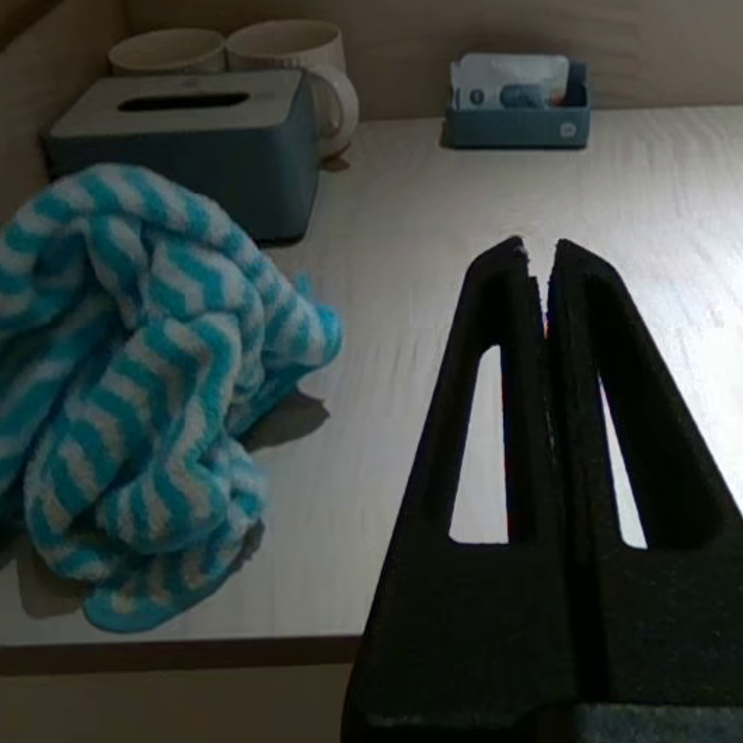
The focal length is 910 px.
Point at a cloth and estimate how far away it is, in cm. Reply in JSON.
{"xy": [119, 380], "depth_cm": 37.4}
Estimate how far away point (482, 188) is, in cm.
68.2
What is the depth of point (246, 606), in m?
0.38
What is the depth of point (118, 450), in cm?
37.1
